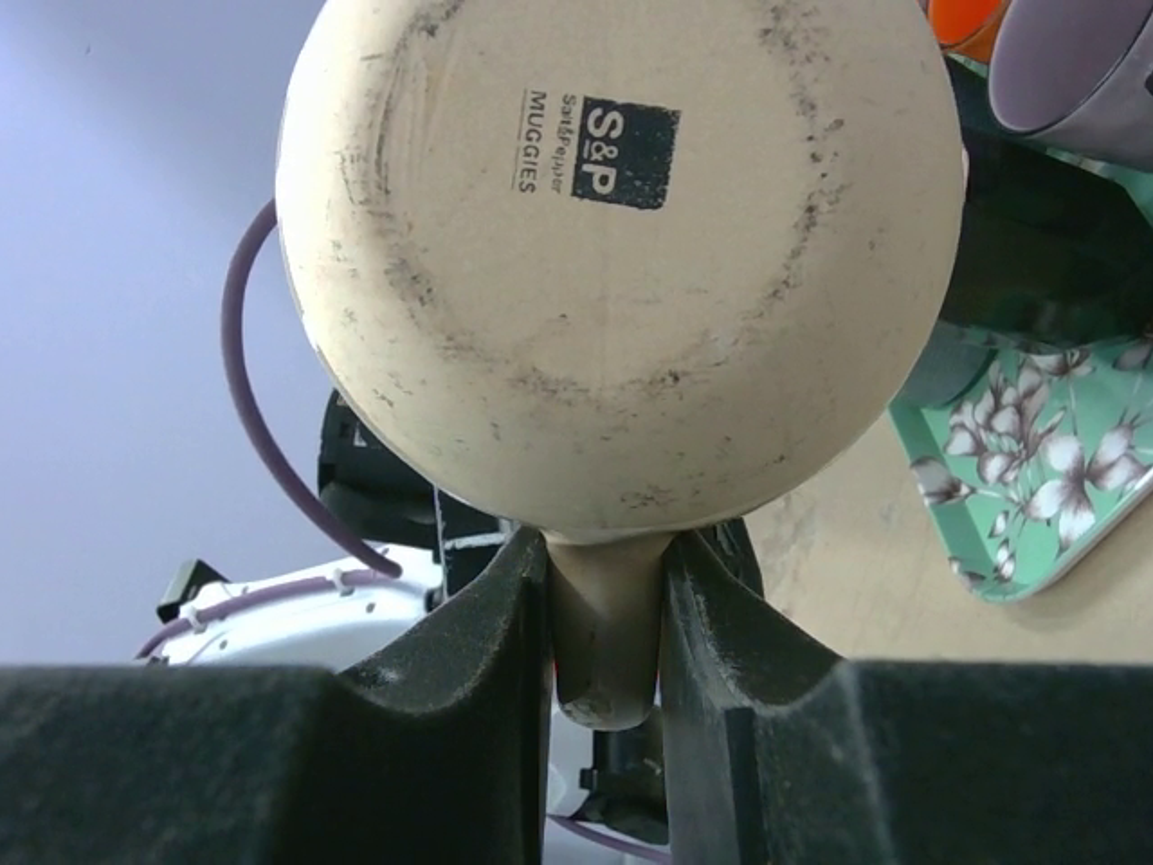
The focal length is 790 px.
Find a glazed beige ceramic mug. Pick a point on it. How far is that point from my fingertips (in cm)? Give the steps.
Where the fingertips would meet: pixel (607, 525), depth: about 15.0 cm
Glazed beige ceramic mug: pixel (620, 208), depth: about 8.6 cm
Ahead = object depth - fingertip depth = 8.6 - 15.0 = -6.4 cm
Right of the fingertips: about 0.2 cm
Down from the fingertips: about -4.1 cm
Total distance = sqrt(ahead^2 + right^2 + down^2) = sqrt((-6.4)^2 + 0.2^2 + (-4.1)^2) = 7.6 cm
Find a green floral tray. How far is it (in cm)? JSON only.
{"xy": [1038, 458], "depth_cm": 37.6}
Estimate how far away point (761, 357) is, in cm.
9.0
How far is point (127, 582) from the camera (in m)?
0.78
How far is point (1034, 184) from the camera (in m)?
0.29
